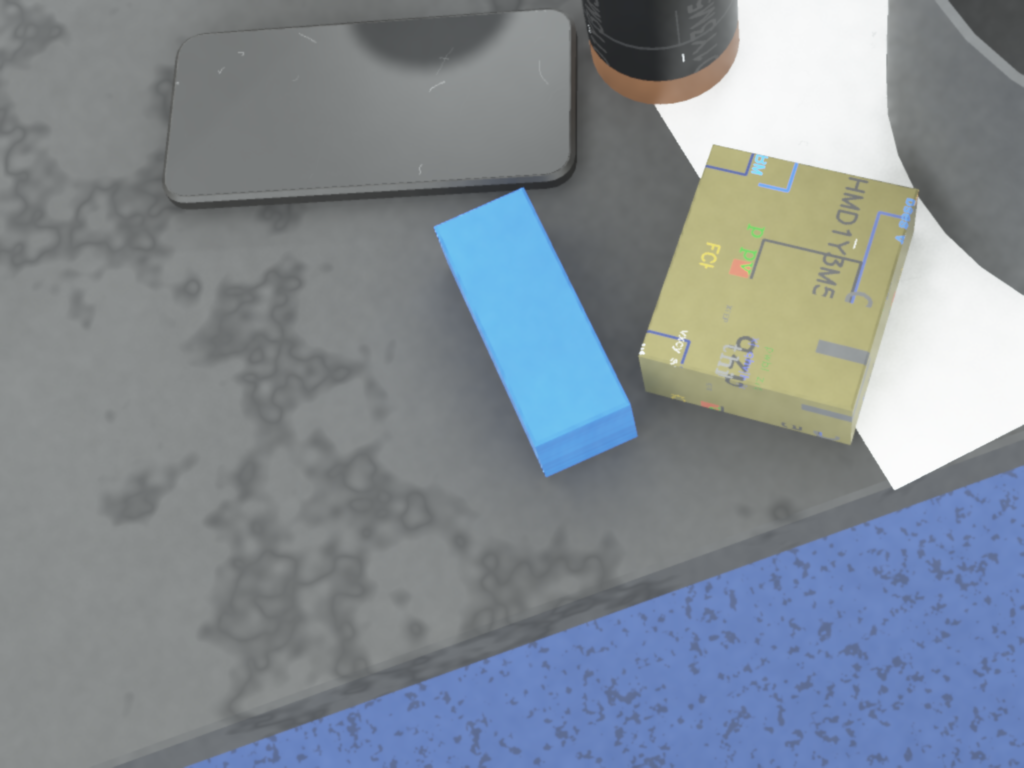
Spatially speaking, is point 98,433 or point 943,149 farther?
point 98,433

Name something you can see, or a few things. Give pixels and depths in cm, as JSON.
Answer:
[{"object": "phone", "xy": [373, 110], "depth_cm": 64.1}, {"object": "block", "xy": [536, 332], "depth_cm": 57.3}]

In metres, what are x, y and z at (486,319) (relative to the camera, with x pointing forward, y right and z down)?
(0.578, -0.008, -0.021)

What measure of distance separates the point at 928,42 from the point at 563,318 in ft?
0.46

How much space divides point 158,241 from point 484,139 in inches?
4.82

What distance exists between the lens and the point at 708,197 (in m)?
0.58

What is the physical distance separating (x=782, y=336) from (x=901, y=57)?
3.71 inches

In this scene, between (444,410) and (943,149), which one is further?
(444,410)

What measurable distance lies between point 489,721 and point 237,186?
2.708 feet

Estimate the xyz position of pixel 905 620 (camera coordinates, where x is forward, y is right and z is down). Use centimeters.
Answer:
(137.2, 30.0, 18.1)

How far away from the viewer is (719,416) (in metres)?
0.58

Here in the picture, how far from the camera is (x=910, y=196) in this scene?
57.2 cm

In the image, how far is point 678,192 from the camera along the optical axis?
61.9 centimetres

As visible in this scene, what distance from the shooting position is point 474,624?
0.57m

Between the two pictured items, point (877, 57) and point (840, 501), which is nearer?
point (840, 501)

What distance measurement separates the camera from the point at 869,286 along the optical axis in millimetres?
561

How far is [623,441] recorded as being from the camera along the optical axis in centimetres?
58.3

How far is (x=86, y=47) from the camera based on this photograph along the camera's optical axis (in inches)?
26.84
